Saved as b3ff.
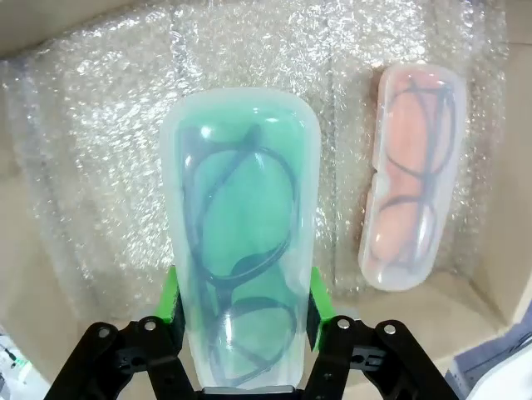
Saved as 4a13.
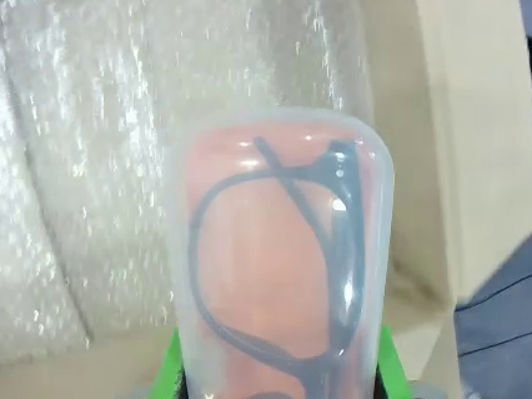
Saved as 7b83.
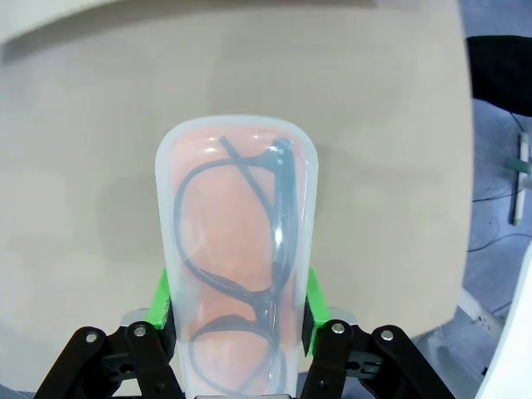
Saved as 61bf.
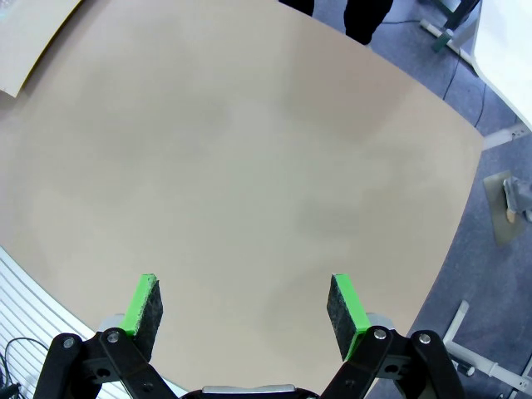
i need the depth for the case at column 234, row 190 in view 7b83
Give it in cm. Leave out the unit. 11.5
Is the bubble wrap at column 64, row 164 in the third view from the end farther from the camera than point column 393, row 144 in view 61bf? nope
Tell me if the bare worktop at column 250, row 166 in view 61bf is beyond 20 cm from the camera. yep
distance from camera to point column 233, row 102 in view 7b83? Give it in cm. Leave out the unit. 21.4
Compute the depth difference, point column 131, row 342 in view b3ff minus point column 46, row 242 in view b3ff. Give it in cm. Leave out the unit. -9.3
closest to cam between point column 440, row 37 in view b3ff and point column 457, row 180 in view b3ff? point column 440, row 37 in view b3ff
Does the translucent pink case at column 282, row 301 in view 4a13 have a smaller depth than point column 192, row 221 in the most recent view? yep
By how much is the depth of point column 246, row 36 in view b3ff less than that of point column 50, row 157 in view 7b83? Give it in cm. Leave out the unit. 4.2
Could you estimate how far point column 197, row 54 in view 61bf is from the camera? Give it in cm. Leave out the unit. 40.4
